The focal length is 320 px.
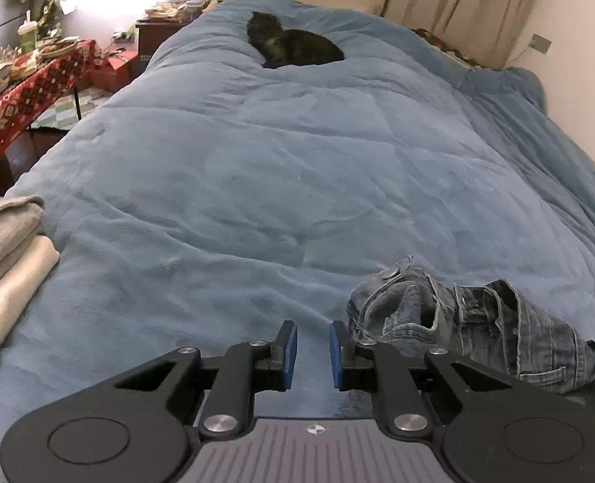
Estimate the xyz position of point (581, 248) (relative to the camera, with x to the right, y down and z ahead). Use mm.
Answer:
(593, 9, 474)

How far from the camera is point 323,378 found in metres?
0.26

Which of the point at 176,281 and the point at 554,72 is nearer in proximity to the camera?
the point at 176,281

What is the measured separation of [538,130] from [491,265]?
90.3 centimetres

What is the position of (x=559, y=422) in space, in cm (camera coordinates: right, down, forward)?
(5.7, 4.0, 4.4)

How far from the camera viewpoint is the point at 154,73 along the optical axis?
0.68m

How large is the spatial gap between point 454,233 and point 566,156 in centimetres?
80.7

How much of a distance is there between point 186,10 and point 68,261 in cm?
162.3

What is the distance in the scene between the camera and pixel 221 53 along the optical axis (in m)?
0.81

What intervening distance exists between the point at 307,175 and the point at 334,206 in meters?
0.07

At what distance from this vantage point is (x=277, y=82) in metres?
0.76

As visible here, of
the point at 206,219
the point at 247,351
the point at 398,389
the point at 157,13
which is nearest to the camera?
the point at 398,389

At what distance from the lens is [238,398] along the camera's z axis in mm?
69

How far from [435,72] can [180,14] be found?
131.1 centimetres

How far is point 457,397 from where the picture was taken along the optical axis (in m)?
0.06

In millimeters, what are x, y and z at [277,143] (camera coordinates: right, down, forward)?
(-34, -162, 516)

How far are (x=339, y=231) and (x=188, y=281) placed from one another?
18.8 cm

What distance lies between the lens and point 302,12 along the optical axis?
115.0cm

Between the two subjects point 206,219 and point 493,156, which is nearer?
point 206,219

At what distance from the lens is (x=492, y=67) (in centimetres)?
138.6

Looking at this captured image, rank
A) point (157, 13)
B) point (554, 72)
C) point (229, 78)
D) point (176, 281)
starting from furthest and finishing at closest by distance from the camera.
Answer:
point (157, 13), point (554, 72), point (229, 78), point (176, 281)

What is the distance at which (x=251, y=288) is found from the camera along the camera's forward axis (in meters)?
0.32

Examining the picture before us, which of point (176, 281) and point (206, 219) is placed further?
point (206, 219)
